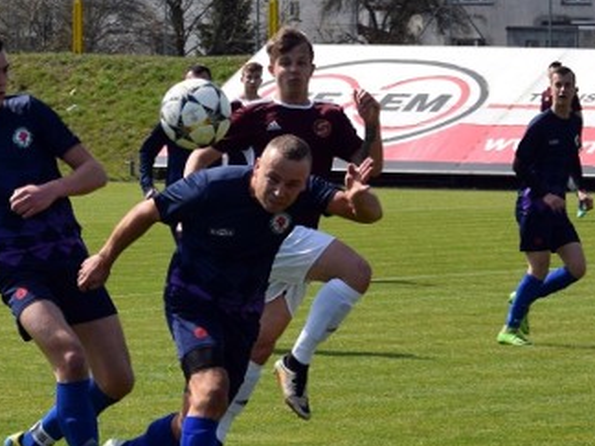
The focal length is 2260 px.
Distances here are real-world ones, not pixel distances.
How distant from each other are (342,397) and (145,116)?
40517mm

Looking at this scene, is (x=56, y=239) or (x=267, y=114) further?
(x=267, y=114)

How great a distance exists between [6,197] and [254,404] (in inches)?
170

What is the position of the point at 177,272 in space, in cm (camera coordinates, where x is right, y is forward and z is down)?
(-54, 1024, 23)

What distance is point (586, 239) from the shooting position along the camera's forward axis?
31365 mm

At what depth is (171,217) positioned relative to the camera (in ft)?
32.9

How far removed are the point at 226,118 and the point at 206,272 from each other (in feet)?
5.17

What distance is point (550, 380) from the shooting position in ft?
53.1

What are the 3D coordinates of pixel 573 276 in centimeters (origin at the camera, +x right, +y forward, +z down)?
(235, 1954, 45)

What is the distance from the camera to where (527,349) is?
18.2 metres

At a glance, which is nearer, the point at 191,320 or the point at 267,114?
the point at 191,320

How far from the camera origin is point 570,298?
2268 centimetres

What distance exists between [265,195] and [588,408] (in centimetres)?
557

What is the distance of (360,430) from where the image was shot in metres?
13.7

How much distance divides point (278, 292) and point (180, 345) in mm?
2755

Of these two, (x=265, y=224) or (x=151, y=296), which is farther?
(x=151, y=296)

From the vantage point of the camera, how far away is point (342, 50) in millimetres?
49640

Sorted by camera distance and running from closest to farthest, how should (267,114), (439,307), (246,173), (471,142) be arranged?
(246,173) < (267,114) < (439,307) < (471,142)

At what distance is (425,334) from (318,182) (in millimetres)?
8966

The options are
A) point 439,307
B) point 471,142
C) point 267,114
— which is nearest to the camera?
point 267,114

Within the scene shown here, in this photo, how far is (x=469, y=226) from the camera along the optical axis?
34116 mm

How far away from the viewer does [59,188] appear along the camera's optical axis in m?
10.3

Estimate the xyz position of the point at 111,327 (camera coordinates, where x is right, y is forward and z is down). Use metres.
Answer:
(-0.90, 10.85, 0.50)
